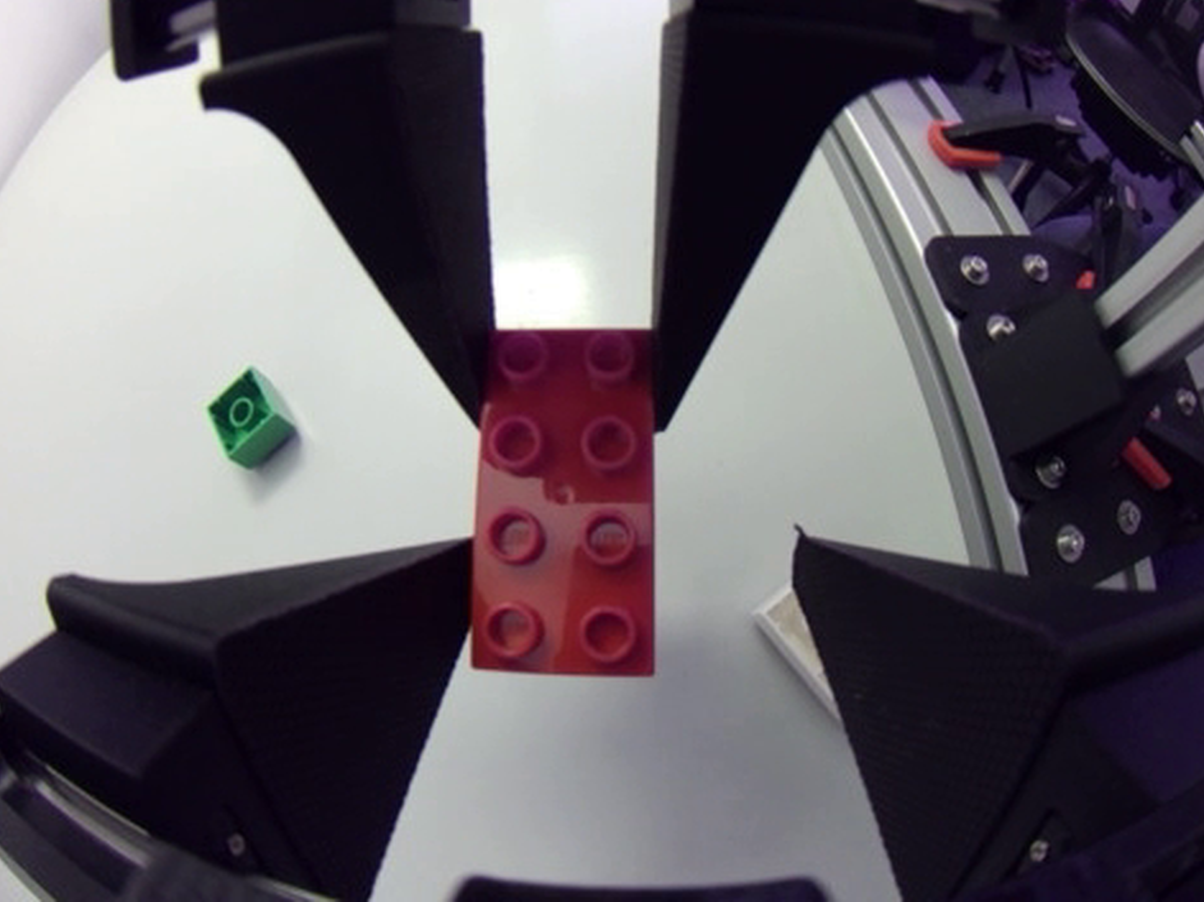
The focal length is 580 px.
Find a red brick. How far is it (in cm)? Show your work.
Position in the image: (568, 504)
Endpoints: (476, 503), (653, 503)
Apparent size = 653 − 476 = 177 px
Actual size ≈ 3.0 cm
Depth = focal length × actual size ÷ apparent size = 580 × 3.0 ÷ 177 = 9.8 cm
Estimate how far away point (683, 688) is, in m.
0.195
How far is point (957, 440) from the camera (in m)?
0.217
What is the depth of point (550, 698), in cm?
19.3
